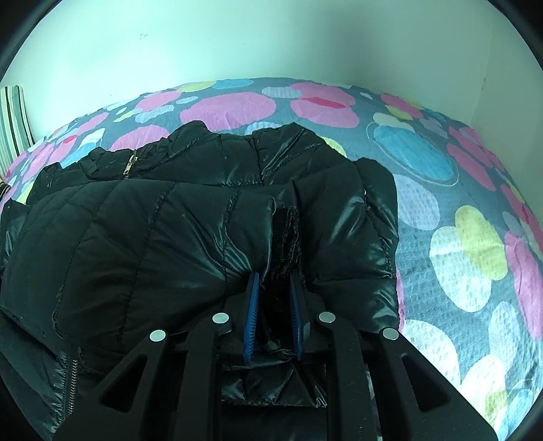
distance from camera to the spot at pixel 165,266?
=> The spot at pixel 165,266 is at a depth of 10.1 cm.
Work out how far the spot at pixel 165,266 is from the spot at pixel 311,382.
=> The direct distance between the spot at pixel 165,266 and the spot at pixel 311,382 works out to 9.5 cm.
farther from camera: the spot at pixel 331,139 or the spot at pixel 426,288?
=> Comparing how far the spot at pixel 331,139 and the spot at pixel 426,288 are from the camera, the farther is the spot at pixel 331,139.
Tell me which of the spot at pixel 304,213 and the spot at pixel 325,55 sits nearer to the lens.
=> Out of the spot at pixel 304,213 and the spot at pixel 325,55, closest to the camera is the spot at pixel 304,213.
I want to know how far the spot at pixel 311,382 is from the camera.
=> Measured from the camera, the spot at pixel 311,382 is 7.7 cm away.
Let me check the distance from the spot at pixel 304,213 to the spot at pixel 331,139.
=> The 3D distance between the spot at pixel 304,213 and the spot at pixel 331,139 comes to 16.0 cm.
